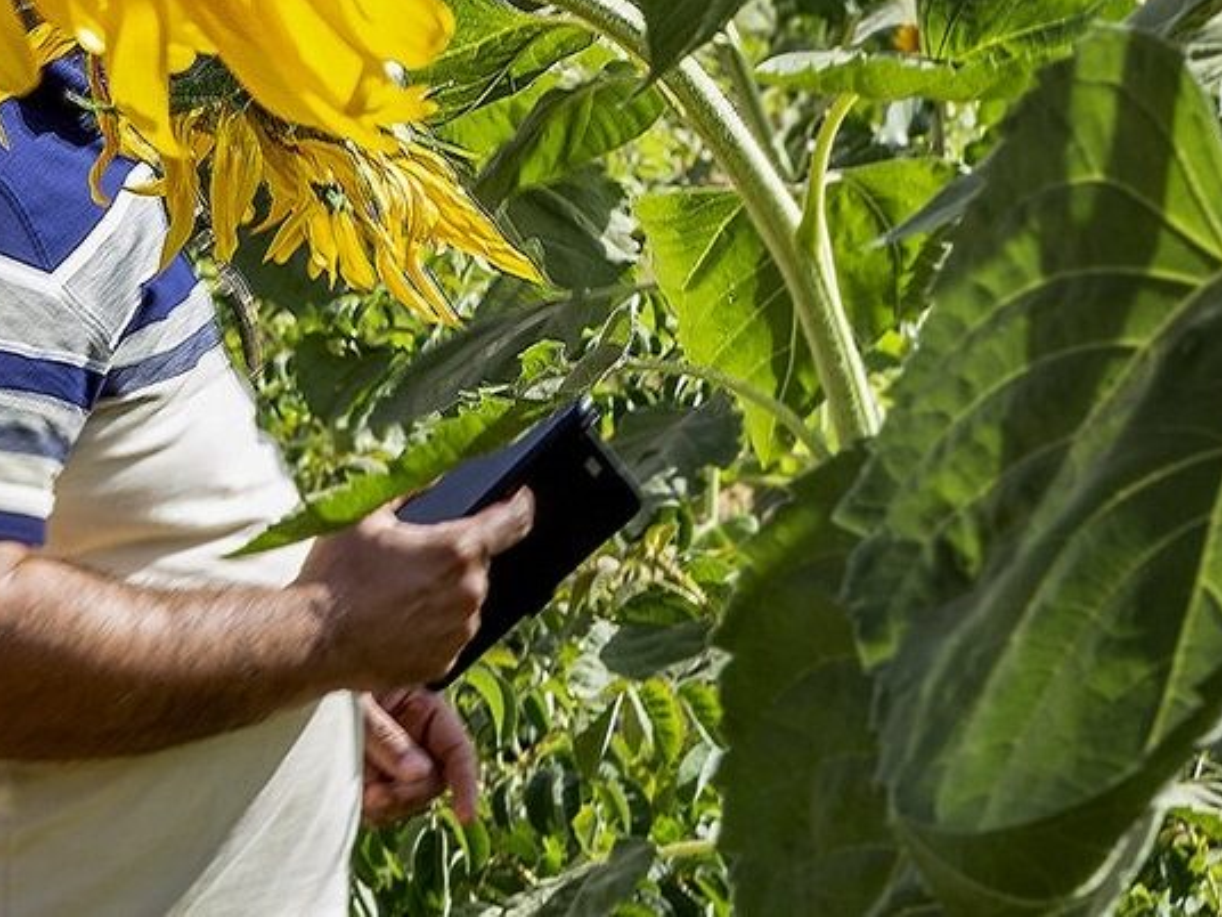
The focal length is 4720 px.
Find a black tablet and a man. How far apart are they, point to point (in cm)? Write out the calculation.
Black tablet: pixel (559, 514), depth ≈ 263.2 cm
Man: pixel (28, 528), depth ≈ 263.0 cm
Gap in the image plane ≈ 29.6 cm
Depth gap = 263.2 − 263.0 = 0.2 cm
Total distance = √(gap in the image plane² + depth gap²) = √(29.6² + 0.2²) = 29.6 cm
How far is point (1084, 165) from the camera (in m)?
1.497
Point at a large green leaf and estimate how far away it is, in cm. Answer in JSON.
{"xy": [1161, 436], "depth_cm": 148.0}
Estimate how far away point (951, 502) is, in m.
1.480
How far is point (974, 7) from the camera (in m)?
2.250
